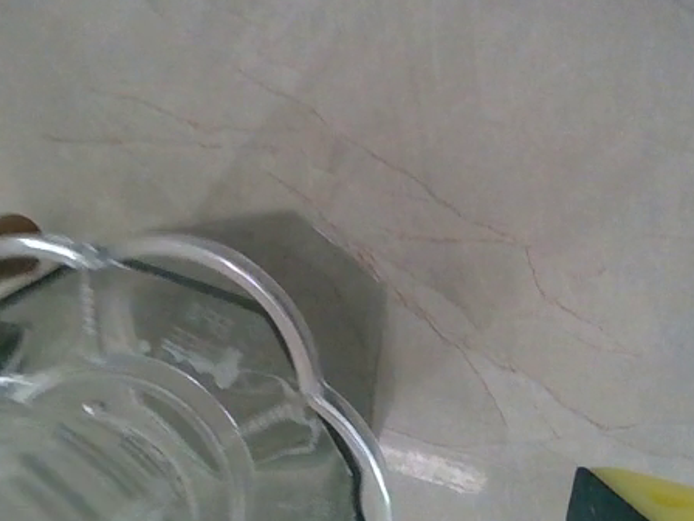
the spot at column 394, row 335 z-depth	0.20 meters
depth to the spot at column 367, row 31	0.19 meters
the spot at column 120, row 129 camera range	0.20 meters
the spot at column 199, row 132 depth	0.19 meters
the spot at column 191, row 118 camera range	0.19 meters
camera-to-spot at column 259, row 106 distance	0.19 meters
